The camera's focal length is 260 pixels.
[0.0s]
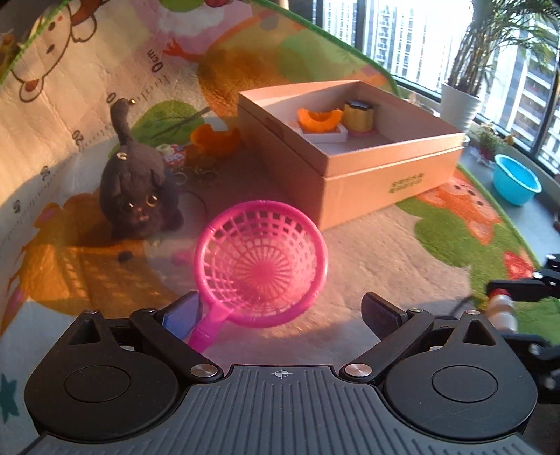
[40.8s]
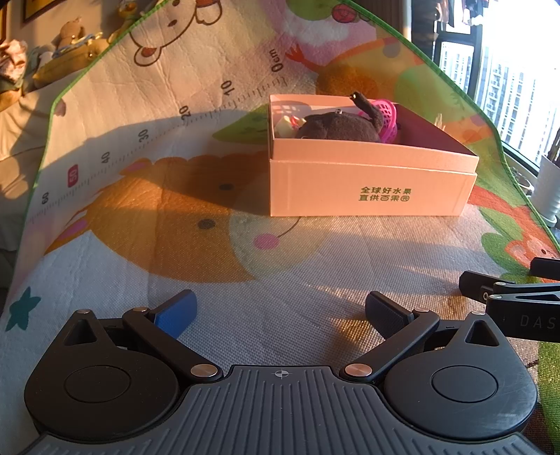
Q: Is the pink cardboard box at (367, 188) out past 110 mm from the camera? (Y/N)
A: Y
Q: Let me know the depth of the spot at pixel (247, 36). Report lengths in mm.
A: 382 mm
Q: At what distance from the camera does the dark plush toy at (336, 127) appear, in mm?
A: 226 mm
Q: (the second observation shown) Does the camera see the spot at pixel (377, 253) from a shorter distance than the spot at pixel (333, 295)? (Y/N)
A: N
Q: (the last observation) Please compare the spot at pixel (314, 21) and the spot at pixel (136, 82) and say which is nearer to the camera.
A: the spot at pixel (314, 21)
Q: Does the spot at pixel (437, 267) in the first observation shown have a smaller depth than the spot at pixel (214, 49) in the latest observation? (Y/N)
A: Y
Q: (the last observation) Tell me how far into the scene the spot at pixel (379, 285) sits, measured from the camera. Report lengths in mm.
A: 166 mm
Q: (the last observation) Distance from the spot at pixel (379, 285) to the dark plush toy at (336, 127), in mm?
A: 147 mm
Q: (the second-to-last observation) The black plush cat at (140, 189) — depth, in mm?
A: 174 mm
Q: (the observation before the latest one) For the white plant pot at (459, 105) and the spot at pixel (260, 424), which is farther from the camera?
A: the white plant pot at (459, 105)
